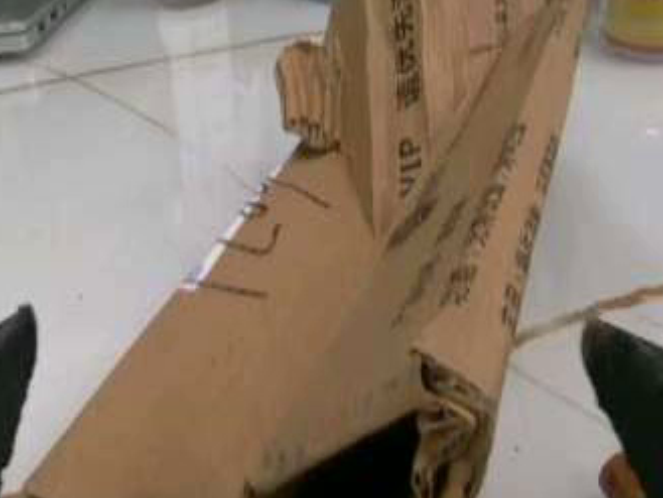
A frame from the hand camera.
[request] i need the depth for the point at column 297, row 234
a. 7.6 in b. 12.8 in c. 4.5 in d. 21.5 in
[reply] a. 7.6 in
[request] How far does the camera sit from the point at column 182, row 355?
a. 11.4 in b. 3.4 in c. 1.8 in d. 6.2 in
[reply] d. 6.2 in
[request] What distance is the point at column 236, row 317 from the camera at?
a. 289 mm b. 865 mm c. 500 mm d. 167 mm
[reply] d. 167 mm
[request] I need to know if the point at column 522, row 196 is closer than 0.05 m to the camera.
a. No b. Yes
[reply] a. No
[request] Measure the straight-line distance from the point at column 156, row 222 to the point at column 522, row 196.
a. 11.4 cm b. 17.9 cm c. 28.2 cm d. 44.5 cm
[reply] b. 17.9 cm
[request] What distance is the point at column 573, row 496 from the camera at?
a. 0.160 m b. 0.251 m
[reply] a. 0.160 m
